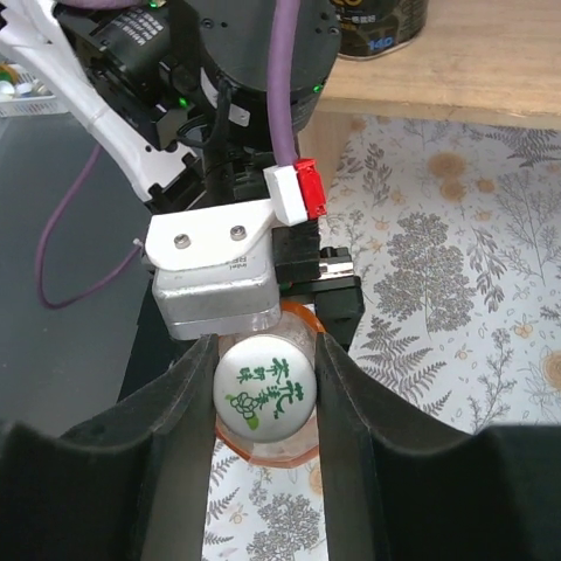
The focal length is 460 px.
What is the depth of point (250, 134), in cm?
21.0
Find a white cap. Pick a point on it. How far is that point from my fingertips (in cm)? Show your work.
Where the fingertips would meet: pixel (268, 344), depth ≈ 14.9 cm
White cap: pixel (265, 380), depth ≈ 12.5 cm
Ahead = object depth - fingertip depth = 12.5 - 14.9 = -2.4 cm
Right of the fingertips ≈ 0.0 cm
Down from the fingertips ≈ 0.7 cm
Total distance = √(ahead² + right² + down²) = √((-2.4)² + 0.0² + 0.7²) = 2.5 cm
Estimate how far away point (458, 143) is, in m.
0.590
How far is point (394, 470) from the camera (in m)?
0.053
